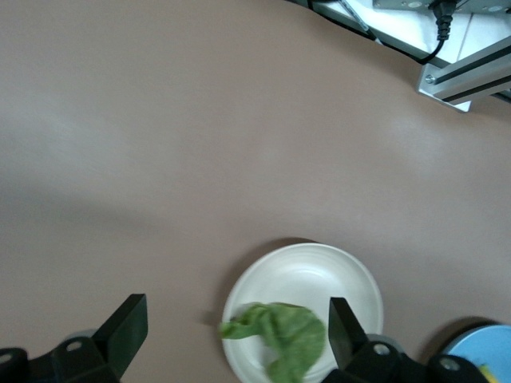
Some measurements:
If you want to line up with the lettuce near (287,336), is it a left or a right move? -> right
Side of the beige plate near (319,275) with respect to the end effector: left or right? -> right
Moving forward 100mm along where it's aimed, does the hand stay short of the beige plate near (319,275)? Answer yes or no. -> yes
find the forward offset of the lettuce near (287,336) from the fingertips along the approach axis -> 0.200m
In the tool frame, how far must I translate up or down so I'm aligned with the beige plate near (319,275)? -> 0.058m down
